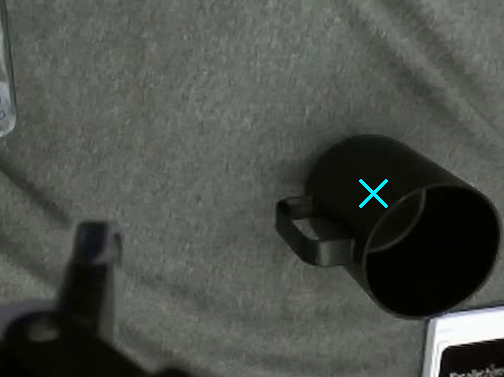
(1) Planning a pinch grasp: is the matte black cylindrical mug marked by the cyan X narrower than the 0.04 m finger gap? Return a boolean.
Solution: False
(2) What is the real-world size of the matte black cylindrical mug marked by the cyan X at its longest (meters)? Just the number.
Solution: 0.126
